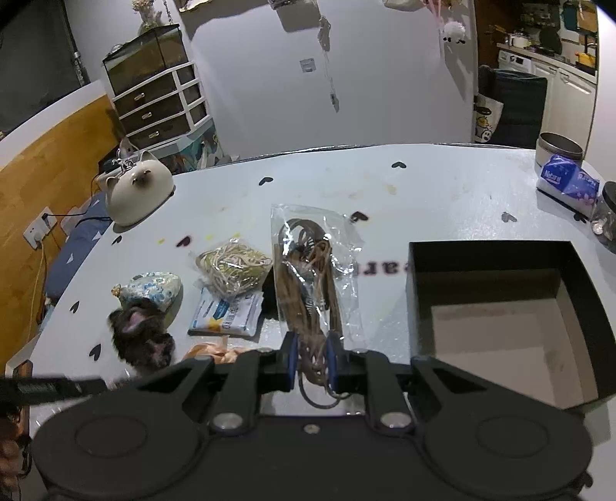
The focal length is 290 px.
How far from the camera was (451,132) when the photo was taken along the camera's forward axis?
3.377 feet

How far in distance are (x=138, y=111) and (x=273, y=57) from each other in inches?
23.09

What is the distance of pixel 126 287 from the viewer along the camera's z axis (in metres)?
0.325

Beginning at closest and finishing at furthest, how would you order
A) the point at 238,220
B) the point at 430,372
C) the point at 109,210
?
the point at 430,372 → the point at 238,220 → the point at 109,210

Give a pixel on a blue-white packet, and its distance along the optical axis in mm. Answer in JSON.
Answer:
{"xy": [225, 314], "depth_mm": 323}

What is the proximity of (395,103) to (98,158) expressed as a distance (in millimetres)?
1371

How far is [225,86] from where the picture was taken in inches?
39.73

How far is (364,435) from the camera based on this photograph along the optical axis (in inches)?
2.02

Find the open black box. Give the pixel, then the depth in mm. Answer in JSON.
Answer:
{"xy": [497, 308], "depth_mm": 263}

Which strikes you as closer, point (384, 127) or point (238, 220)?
point (238, 220)

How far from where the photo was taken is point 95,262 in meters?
0.486

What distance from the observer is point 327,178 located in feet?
1.652

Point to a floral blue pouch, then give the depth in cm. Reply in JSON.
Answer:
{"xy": [154, 287], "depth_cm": 33.2}

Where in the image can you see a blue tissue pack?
(570, 183)

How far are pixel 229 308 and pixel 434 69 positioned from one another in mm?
1121

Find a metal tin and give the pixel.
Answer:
(558, 148)

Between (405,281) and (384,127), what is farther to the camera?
(384,127)

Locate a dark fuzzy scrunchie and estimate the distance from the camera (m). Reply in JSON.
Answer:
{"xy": [141, 339], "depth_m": 0.268}

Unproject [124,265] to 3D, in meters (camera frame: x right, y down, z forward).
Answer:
(-0.353, -0.005, 0.451)

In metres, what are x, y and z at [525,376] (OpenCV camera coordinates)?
(0.205, 0.105, 0.207)

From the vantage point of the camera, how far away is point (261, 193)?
1.673 feet

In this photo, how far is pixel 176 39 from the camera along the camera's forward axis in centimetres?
78.3
